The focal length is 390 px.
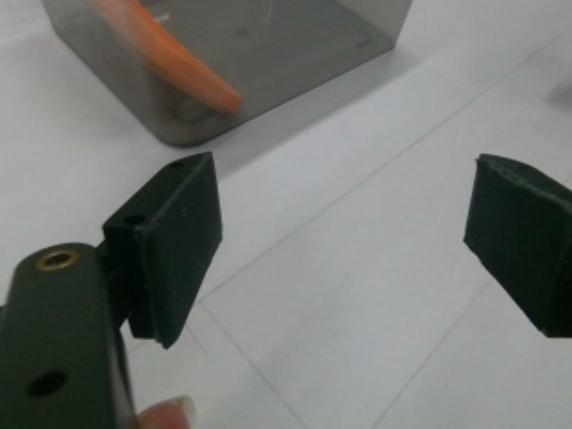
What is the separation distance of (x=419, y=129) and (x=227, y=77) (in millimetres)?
140

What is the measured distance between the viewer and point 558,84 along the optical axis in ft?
1.082

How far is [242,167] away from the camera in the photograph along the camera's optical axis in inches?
9.18

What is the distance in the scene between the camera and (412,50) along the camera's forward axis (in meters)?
0.328

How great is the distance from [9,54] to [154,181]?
0.247m

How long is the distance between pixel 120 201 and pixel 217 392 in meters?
0.111

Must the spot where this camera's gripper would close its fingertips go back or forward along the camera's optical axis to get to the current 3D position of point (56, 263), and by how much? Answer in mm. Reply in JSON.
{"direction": "back", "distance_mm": 28}

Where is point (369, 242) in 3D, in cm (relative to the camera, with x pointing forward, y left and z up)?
(21.2, -4.6, -1.5)

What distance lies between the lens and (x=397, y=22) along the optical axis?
0.297 m

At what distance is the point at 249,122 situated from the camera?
255 mm

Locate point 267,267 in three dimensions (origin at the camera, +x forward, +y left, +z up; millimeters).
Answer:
(198, 9, -27)

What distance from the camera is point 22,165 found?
0.717 ft

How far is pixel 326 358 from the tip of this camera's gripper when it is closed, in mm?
97

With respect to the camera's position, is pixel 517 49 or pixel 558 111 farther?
pixel 517 49

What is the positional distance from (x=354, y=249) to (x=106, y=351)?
6.52 inches

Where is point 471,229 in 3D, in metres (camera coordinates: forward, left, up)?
(0.107, -0.053, -0.004)

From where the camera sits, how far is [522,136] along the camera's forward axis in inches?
11.09

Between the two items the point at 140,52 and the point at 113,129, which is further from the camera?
the point at 113,129

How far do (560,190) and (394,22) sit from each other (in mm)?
258

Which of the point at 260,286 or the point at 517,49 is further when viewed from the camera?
the point at 517,49

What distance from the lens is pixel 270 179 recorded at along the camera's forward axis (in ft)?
0.755

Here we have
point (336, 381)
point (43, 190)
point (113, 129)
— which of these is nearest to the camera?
point (336, 381)

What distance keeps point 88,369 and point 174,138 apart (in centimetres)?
19.2

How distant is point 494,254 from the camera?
3.79 inches

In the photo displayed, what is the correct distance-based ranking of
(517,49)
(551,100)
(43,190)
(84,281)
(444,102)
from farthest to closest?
1. (517,49)
2. (551,100)
3. (444,102)
4. (43,190)
5. (84,281)

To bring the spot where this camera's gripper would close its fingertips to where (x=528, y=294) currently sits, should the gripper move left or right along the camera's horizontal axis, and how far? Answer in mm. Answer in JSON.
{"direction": "right", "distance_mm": 42}

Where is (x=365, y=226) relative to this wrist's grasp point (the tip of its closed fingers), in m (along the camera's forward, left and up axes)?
(0.111, -0.032, -0.011)
